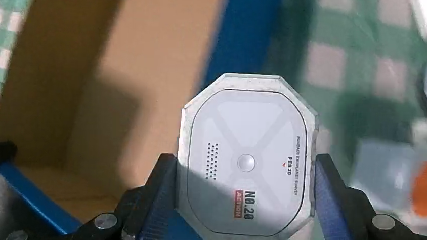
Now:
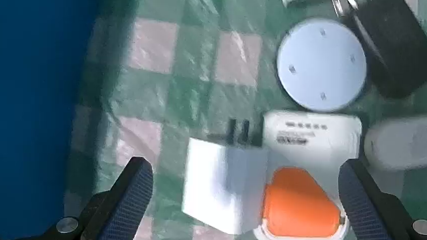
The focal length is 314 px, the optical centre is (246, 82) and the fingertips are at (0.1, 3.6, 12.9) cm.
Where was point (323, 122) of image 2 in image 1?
out of view
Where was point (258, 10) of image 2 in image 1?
[403, 42]
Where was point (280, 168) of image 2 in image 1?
[425, 164]
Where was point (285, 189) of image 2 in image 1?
out of view
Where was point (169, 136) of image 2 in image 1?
[340, 139]
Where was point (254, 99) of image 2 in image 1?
[402, 110]
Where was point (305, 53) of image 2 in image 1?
out of view
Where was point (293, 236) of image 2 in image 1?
out of view
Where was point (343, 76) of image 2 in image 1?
out of view
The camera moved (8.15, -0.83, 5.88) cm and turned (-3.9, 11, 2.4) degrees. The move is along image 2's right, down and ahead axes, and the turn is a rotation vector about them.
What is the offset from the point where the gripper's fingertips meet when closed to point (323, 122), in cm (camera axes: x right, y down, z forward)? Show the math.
Match in image 1: out of view, so can't triangulate
Depth ≈ 18.5 cm
Right of the camera ≈ 4.7 cm
Down from the camera ≈ 2.5 cm
From the fingertips = (right, down, depth) - fingertips = (4.7, 2.5, 18.5) - (0.1, 3.6, 12.9) = (4.6, -1.1, 5.6) cm
Is that point where the fingertips would close? no
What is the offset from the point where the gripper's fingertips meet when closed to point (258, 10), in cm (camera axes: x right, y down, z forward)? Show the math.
Match in image 1: (403, 42)
Lens distortion: too large to triangulate
Depth ≈ 21.9 cm
Right of the camera = (x - centre x) × depth / focal length = (258 - 246) × 21.9 / 314 = 0.8 cm
Down from the camera = (y - centre y) × depth / focal length = (10 - 82) × 21.9 / 314 = -5.0 cm
From the fingertips = (right, down, depth) - fingertips = (0.8, -5.0, 21.9) - (0.1, 3.6, 12.9) = (0.7, -8.6, 9.0) cm
Is that point where the fingertips would close? no
